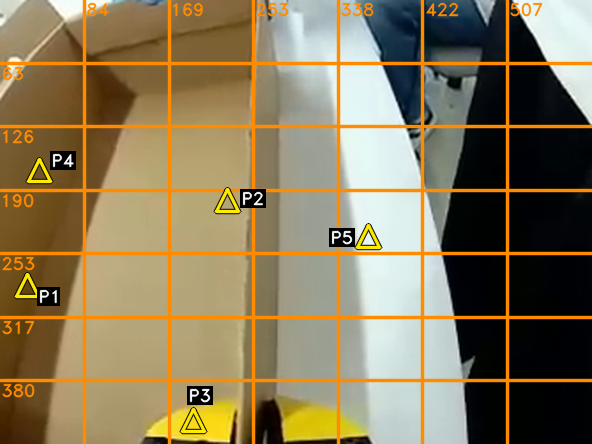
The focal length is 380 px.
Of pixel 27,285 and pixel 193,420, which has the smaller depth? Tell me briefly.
Pixel 193,420.
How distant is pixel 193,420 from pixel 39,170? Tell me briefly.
Estimated: 191 mm.
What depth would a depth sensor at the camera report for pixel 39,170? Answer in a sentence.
It's roughly 192 mm from the lens.
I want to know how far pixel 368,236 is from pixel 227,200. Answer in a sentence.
That's roughly 81 mm.
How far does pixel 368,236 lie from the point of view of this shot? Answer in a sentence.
I'd estimate 196 mm.
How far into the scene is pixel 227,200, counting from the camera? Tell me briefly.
About 210 mm.
